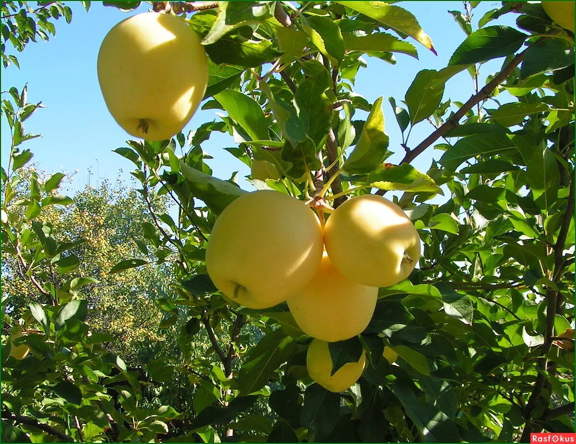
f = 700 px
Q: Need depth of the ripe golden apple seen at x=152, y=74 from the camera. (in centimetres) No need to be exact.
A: 41
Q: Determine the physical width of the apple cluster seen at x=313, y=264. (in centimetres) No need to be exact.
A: 13
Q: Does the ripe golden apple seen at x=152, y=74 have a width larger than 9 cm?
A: nope
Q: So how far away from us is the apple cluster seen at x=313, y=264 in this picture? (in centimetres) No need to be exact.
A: 44
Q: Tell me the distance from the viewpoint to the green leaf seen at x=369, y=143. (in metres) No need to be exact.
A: 0.51
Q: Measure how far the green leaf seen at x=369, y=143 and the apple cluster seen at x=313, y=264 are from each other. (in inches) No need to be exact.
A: 4
